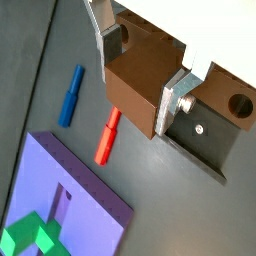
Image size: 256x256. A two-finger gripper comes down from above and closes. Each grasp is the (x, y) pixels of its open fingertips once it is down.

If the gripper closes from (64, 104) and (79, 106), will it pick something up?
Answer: Yes

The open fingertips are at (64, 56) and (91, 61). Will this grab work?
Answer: No

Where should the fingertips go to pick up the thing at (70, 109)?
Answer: [[63, 87], [84, 109]]

